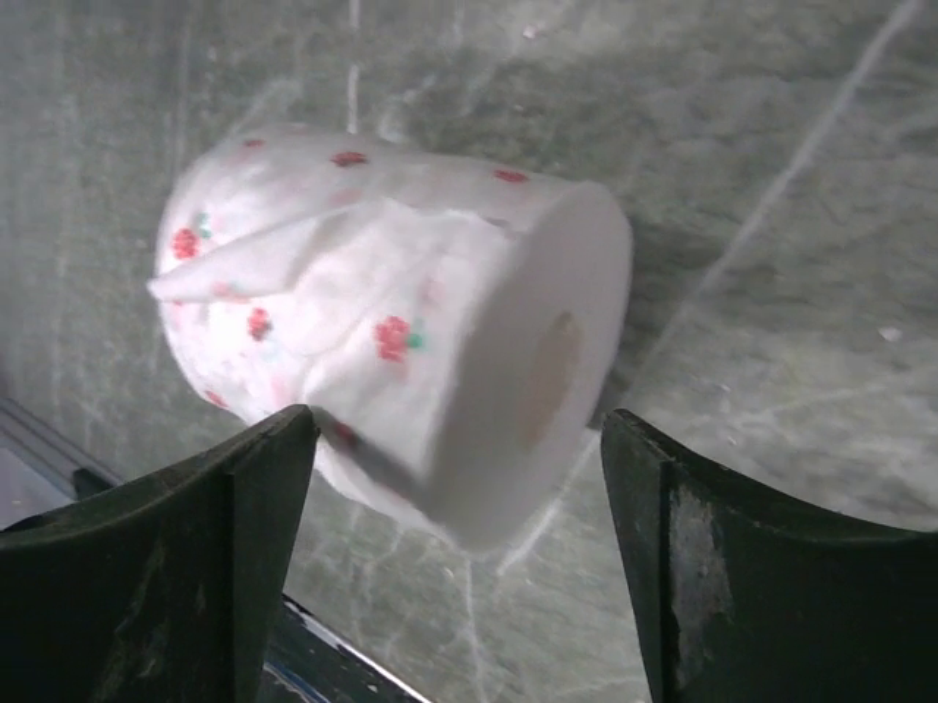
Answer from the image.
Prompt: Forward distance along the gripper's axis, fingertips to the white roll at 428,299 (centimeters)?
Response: That'd be 0.7 cm.

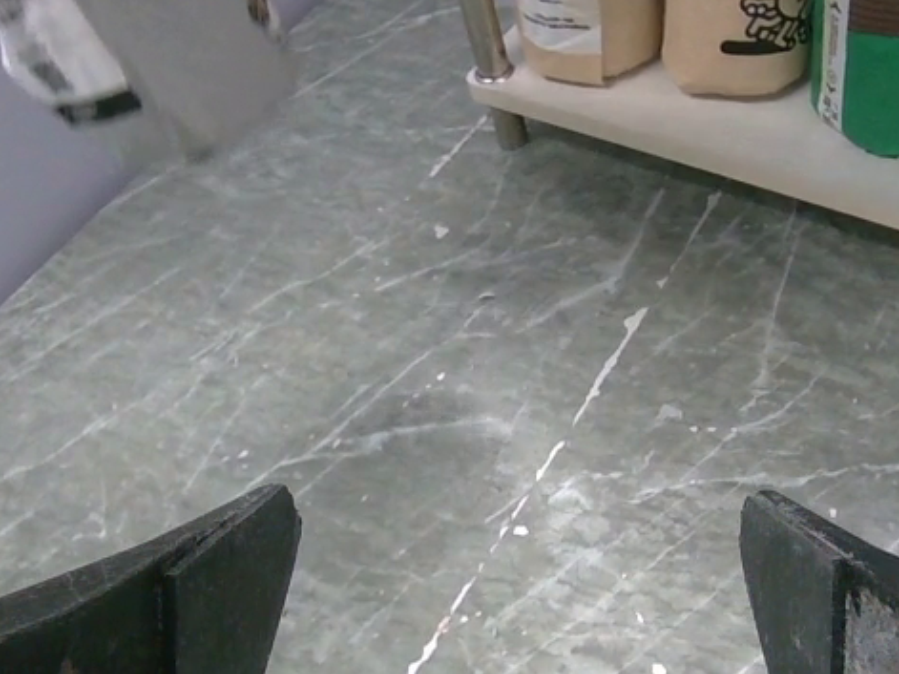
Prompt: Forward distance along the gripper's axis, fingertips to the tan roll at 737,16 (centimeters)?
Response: That'd be 38.2 cm.

